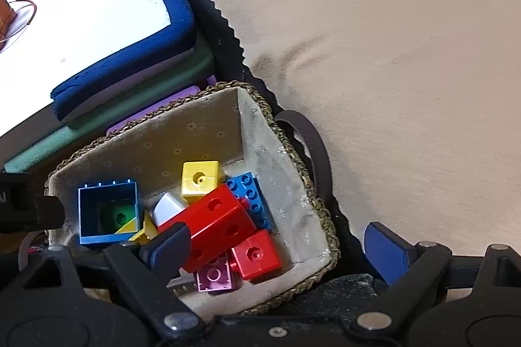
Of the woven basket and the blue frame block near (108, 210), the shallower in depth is the woven basket.
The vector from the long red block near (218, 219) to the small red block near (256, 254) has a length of 5.1 centimeters.
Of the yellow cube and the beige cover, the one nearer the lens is the beige cover.
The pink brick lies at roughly 27.8 centimeters from the camera.
